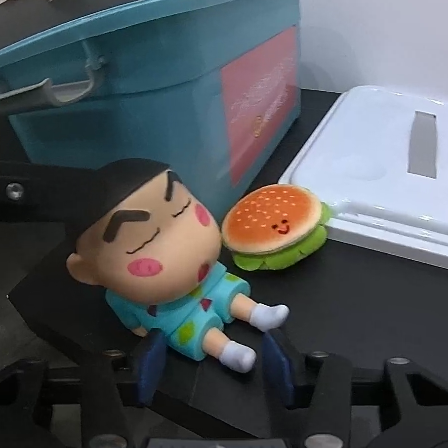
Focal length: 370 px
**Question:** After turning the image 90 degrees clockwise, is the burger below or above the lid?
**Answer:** above

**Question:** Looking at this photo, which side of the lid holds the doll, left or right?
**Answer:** left

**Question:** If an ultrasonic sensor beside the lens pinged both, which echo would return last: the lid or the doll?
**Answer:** the lid

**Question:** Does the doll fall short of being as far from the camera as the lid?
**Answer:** yes

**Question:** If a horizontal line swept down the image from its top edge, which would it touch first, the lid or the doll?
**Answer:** the lid

